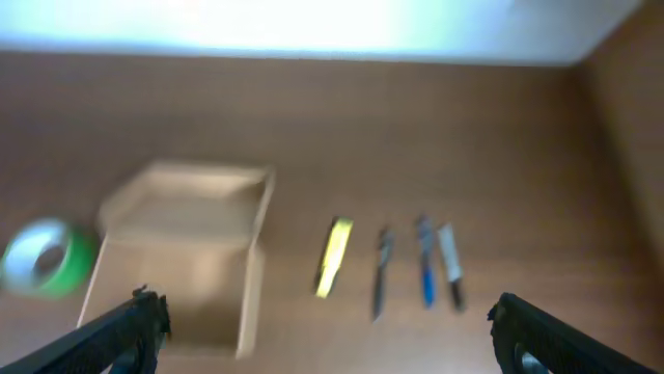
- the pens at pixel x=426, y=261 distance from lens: 53.5 centimeters
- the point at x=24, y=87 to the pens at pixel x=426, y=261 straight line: 80.4 centimeters
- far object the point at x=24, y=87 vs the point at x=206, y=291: the point at x=24, y=87
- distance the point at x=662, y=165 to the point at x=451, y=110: 35.5 centimeters
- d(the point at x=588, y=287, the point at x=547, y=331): 60.7 centimeters
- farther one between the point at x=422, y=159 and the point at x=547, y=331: the point at x=422, y=159
